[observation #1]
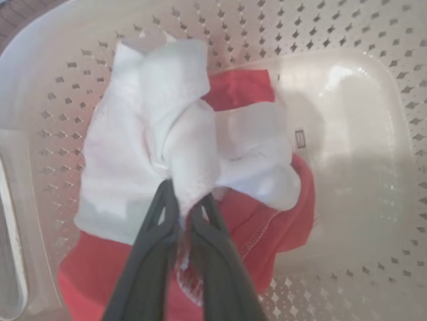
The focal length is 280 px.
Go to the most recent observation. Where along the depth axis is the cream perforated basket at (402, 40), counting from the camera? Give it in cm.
16.8 centimeters
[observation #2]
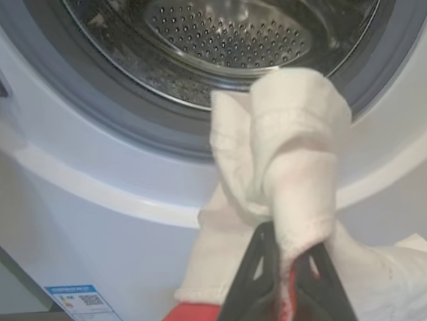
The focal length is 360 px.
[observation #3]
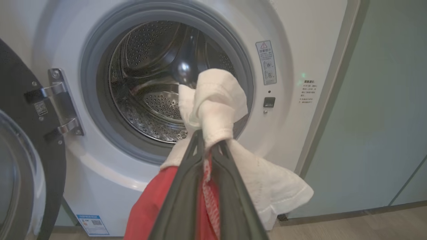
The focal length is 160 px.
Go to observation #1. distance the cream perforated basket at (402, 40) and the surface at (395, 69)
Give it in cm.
2.9 centimeters
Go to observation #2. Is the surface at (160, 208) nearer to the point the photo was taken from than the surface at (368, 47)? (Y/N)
N
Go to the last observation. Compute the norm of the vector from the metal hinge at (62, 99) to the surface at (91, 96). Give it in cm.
5.4 centimeters
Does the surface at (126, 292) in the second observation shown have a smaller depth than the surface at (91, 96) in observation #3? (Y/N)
N
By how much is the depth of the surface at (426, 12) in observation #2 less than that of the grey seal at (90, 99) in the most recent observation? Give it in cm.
5.3 centimeters
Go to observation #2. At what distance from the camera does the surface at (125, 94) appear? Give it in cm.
37.3 centimeters
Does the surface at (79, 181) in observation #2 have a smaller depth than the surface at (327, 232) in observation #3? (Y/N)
Y
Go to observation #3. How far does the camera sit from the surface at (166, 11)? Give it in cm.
25.5 centimeters
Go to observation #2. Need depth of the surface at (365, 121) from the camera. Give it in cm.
32.5 centimeters
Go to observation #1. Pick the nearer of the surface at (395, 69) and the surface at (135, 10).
The surface at (135, 10)
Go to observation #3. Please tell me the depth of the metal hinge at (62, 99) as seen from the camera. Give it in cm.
30.2 centimeters
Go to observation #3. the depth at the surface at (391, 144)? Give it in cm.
41.3 centimeters
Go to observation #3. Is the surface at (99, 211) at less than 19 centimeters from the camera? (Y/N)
N
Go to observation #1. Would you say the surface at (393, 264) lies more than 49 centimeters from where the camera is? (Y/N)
N
